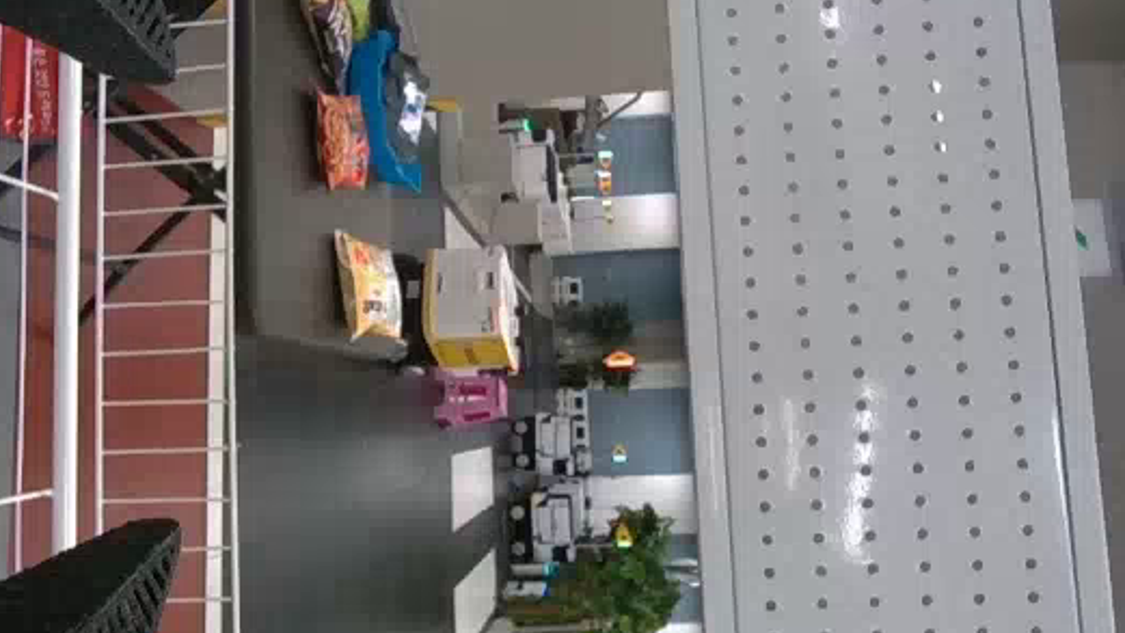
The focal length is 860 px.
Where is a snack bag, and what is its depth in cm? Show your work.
Position in the image: (370, 286)
Opposite edges: (364, 243), (377, 333)
Size in the image = sqrt((377 - 364)**2 + (333 - 243)**2) = 91 px
Actual size ~ 16.4 cm
Distance = focal length * actual size / size in the image = 860 * 16.4 / 91 = 155.0 cm
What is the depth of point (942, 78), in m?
0.43
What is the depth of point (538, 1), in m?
1.93
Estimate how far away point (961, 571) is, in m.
0.40
